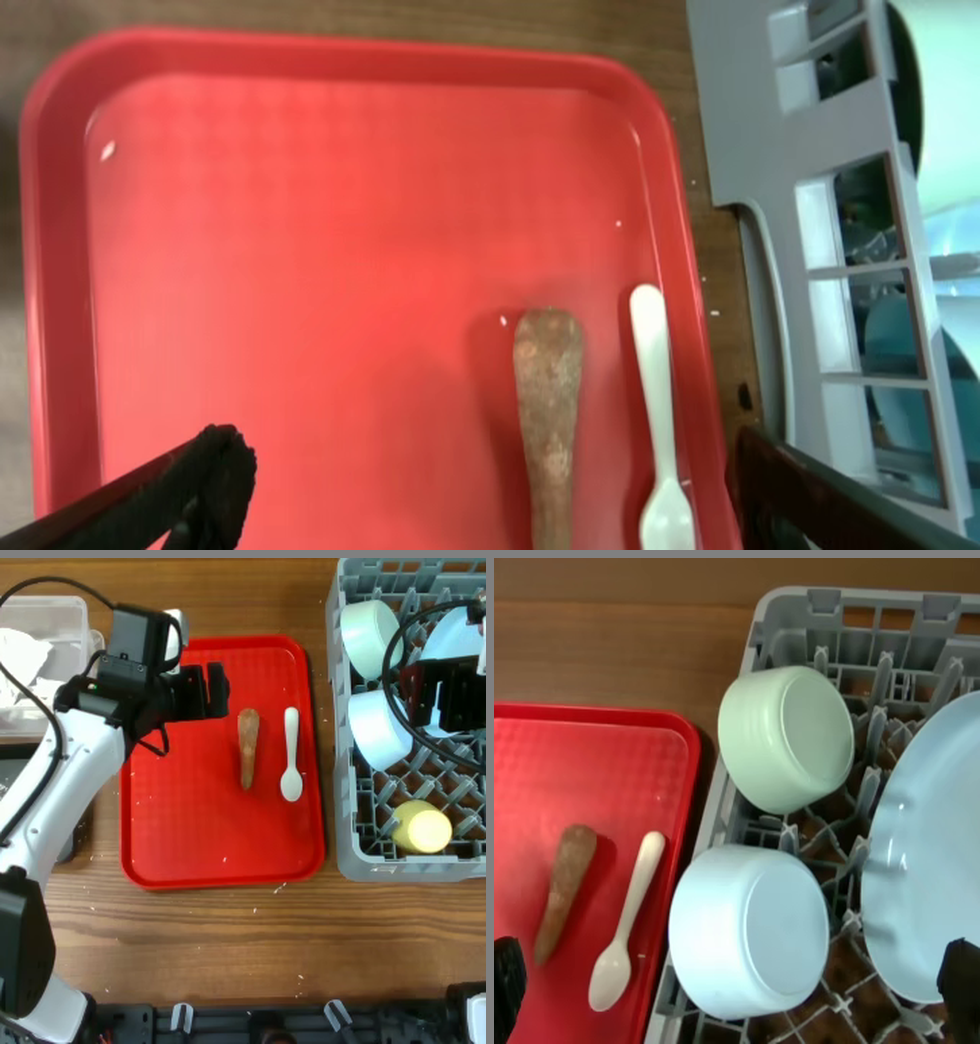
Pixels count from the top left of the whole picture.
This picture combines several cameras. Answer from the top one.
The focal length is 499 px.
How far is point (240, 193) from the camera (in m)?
0.218
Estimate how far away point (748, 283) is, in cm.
30.5
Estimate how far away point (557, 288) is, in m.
0.262
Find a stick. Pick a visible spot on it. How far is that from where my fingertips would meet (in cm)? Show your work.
Where the fingertips would meet: at (484, 452), depth ≈ 9.5 cm
Stick: at (548, 421), depth ≈ 22.6 cm
Forward = object depth − fingertip depth = 22.6 − 9.5 = 13.1 cm
Right of the fingertips ≈ 2.8 cm
Down from the fingertips ≈ 3.2 cm
Distance = √(forward² + right² + down²) = √(13.1² + 2.8² + 3.2²) = 13.8 cm
